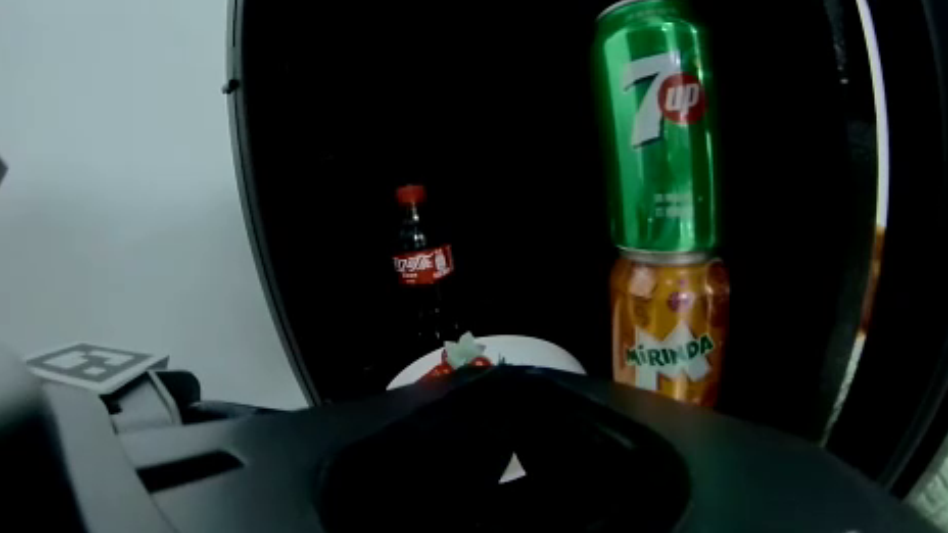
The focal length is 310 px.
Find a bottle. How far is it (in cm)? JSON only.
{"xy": [423, 260], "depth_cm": 25.5}
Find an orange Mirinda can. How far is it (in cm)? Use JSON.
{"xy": [669, 301], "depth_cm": 11.5}
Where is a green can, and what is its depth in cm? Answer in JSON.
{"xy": [650, 43], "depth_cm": 9.8}
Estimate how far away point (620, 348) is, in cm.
13.5
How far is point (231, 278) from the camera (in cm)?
17.5
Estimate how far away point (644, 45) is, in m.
0.099
